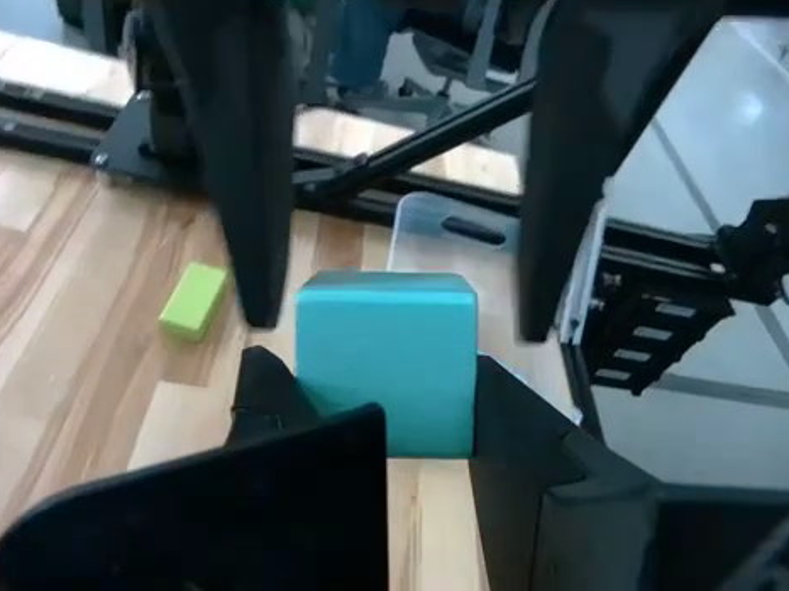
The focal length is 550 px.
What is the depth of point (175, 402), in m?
0.365
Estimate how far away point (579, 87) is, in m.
0.083
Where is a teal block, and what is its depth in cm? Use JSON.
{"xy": [385, 322], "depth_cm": 9.2}
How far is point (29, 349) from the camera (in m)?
0.363
